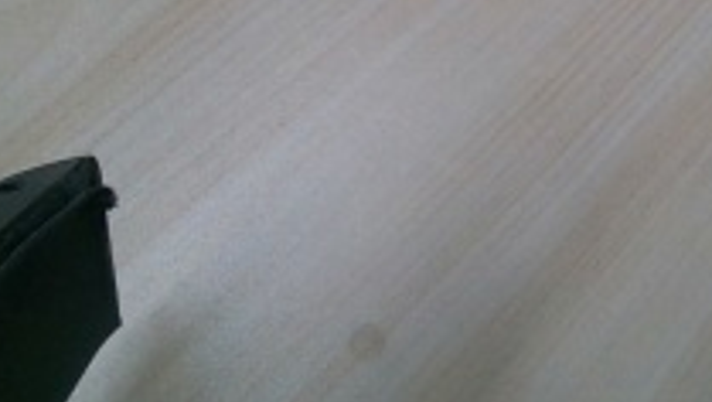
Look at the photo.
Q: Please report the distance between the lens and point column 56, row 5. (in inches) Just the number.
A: 5.7
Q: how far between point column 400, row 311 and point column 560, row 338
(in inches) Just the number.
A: 1.2
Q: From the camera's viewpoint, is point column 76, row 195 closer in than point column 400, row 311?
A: yes
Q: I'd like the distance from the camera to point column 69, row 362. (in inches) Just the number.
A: 3.3
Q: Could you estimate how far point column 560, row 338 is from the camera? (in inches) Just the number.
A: 5.2
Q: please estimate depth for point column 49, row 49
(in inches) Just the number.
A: 5.5
